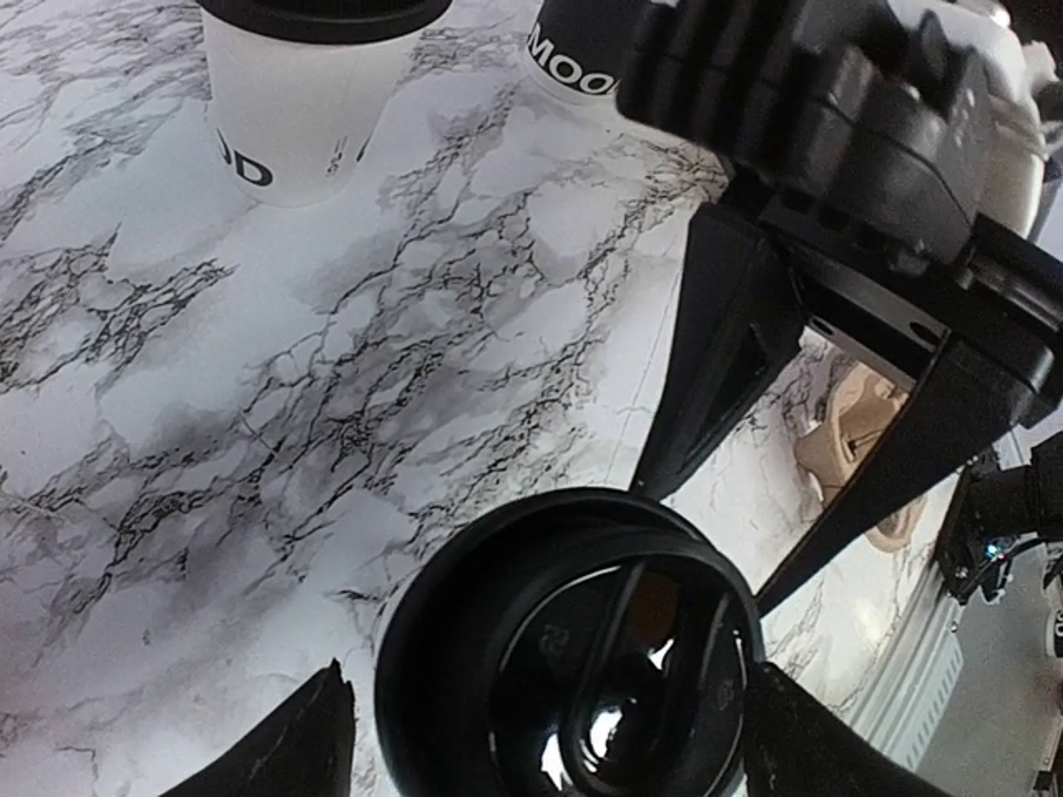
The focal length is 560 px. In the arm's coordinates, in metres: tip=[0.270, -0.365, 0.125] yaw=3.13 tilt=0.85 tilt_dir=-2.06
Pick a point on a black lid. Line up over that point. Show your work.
Black lid: pixel (293, 20)
Where the gripper would land: (538, 698)
Offset right in the image ≈ -0.069 m
Offset up in the image ≈ 0.158 m
Image right, in the arm's axes = (cos(yaw), sin(yaw)) = (cos(3.13), sin(3.13)) = (-1.000, 0.012)
Image up, in the arm's axes = (-sin(yaw), cos(yaw)) = (-0.012, -1.000)
Move = offset right × image right + offset up × image up = -0.069 × (-1.000, 0.012) + 0.158 × (-0.012, -1.000) = (0.067, -0.159) m
New position = tip + move = (0.270, -0.365) + (0.067, -0.159) = (0.337, -0.524) m
Length of the move = √(0.067² + (-0.159)²) = 0.173 m
Lined up already (within 0.02 m)? 0.173 ≥ 0.02, so no
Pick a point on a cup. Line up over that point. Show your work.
Cup: pixel (304, 70)
Where the gripper would land: (538, 698)
Offset right in the image ≈ -0.063 m
Offset up in the image ≈ 0.159 m
Image right, in the arm's axes = (cos(yaw), sin(yaw)) = (cos(3.13), sin(3.13)) = (-1.000, 0.012)
Image up, in the arm's axes = (-sin(yaw), cos(yaw)) = (-0.012, -1.000)
Move = offset right × image right + offset up × image up = -0.063 × (-1.000, 0.012) + 0.159 × (-0.012, -1.000) = (0.061, -0.160) m
New position = tip + move = (0.270, -0.365) + (0.061, -0.160) = (0.331, -0.525) m
Length of the move = √(0.061² + (-0.160)²) = 0.171 m
Lined up already (within 0.02 m)? 0.171 ≥ 0.02, so no
